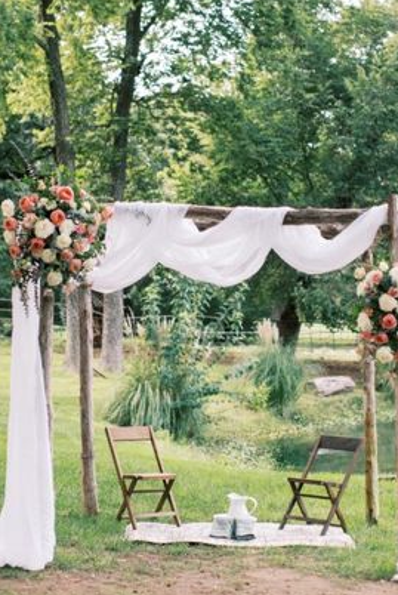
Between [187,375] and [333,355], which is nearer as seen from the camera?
[187,375]

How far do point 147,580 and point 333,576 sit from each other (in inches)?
56.5

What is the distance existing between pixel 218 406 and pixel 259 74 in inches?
320

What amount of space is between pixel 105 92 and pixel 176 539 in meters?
15.6

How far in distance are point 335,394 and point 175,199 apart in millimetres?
7366

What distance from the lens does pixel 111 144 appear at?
25.1 meters

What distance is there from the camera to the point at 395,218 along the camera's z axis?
1118cm

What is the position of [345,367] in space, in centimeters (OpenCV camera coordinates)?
(303, 145, 2760)

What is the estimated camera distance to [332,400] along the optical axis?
2464 cm

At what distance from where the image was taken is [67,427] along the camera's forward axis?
18208 millimetres

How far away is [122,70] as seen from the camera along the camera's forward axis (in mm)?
24846

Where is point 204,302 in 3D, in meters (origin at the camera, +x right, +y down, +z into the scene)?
(0.09, 0.08, 21.00)

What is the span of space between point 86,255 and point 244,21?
13.7 meters

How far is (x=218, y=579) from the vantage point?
1007cm

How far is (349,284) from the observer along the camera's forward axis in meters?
25.8

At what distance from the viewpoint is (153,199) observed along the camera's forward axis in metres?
29.0

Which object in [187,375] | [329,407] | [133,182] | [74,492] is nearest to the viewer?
[74,492]

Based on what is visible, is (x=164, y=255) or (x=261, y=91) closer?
(x=164, y=255)

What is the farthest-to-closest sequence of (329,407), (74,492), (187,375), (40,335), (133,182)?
(133,182)
(329,407)
(187,375)
(74,492)
(40,335)

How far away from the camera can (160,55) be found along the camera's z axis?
24988mm

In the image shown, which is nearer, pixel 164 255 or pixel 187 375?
pixel 164 255

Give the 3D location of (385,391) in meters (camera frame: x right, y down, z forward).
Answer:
(3.76, 1.89, 26.92)

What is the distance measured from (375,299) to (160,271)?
10.9 meters
